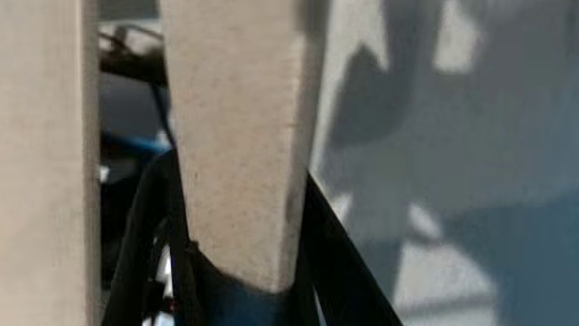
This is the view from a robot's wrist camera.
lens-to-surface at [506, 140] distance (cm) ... 33
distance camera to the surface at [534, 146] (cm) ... 34
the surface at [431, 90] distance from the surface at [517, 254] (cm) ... 10
